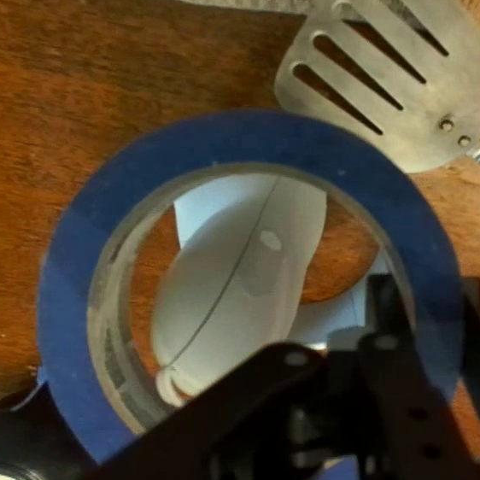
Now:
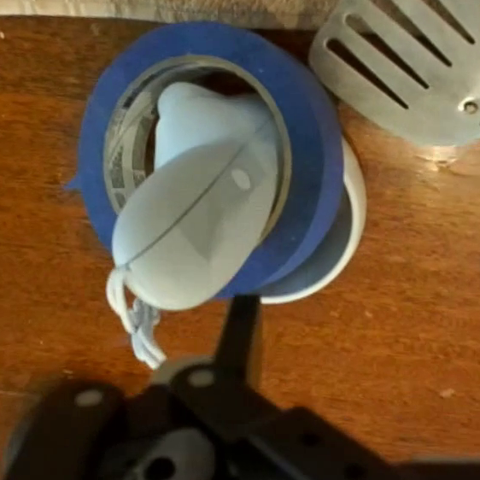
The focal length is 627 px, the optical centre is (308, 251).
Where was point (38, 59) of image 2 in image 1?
[15, 26]
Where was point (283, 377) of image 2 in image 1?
hidden
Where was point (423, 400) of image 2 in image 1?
hidden
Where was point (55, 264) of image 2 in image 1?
[22, 252]
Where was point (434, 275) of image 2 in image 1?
hidden
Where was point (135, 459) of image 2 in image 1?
on the gripper
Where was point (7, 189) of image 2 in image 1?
out of view
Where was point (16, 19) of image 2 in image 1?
out of view
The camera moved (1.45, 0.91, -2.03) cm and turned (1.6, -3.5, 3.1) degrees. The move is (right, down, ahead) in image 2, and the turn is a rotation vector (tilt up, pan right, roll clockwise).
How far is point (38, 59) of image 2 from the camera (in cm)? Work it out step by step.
In image 1: (15, 26)
Lens distortion: small
Without the rotation = (15, 26) rotated by (-1.6, 3.5, -3.1) degrees = (52, 66)
Shift in x = 52 - 38 = 14 px
Pixels from centre = 52 - 308 = -256 px
Depth = (focal length × move right - pixels from centre × move ahead) / shift = (627 × 1.45 - (-256) × (-2.03)) / 14 = (909.15 - 519.68) / 14 = 389.47 / 14 = 27.8 cm
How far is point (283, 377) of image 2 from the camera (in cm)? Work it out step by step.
In image 1: hidden, so can't triangulate
Depth ≈ 34.3 cm
